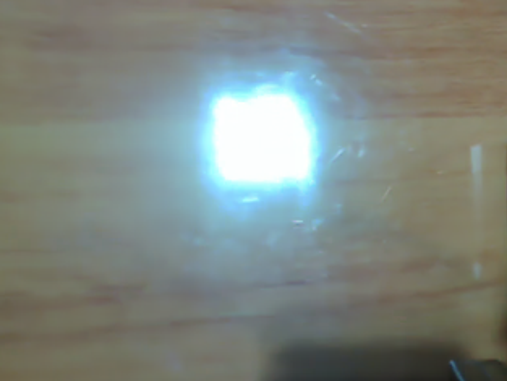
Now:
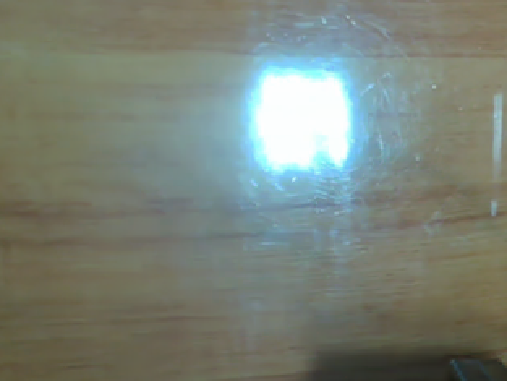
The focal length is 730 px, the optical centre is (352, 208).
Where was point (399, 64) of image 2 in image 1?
[371, 125]
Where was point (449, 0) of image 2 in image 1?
[423, 55]
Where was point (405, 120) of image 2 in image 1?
[381, 187]
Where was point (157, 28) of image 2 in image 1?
[102, 94]
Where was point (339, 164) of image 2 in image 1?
[309, 237]
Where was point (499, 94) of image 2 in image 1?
[481, 155]
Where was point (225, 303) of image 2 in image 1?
out of view
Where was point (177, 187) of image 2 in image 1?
[130, 270]
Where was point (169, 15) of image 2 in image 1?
[115, 79]
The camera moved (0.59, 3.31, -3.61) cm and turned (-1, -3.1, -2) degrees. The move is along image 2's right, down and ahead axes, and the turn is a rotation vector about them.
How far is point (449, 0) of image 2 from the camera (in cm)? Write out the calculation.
In image 1: (423, 55)
Lens distortion: small
Corrected for the turn = (423, 55) rotated by (1, 3.1, 2) degrees = (469, 44)
Shift in y = 44 − 0 = 44 px
Pixels from centre = 44 − 208 = -164 px
Depth = (focal length × move down − pixels from centre × move ahead) / shift = (730 × 3.31 − (-164) × (-3.61)) / 44 = (2416.3 − 592.04) / 44 = 1824.26 / 44 = 41.5 cm
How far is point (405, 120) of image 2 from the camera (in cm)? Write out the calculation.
In image 1: (381, 187)
Lens distortion: small
Corrected for the turn = (381, 187) rotated by (1, 3.1, 2) degrees = (422, 176)
Shift in y = 176 − 120 = 56 px
Pixels from centre = 176 − 208 = -32 px
Depth = (focal length × move down − pixels from centre × move ahead) / shift = (730 × 3.31 − (-32) × (-3.61)) / 56 = (2416.3 − 115.52) / 56 = 2300.78 / 56 = 41.1 cm
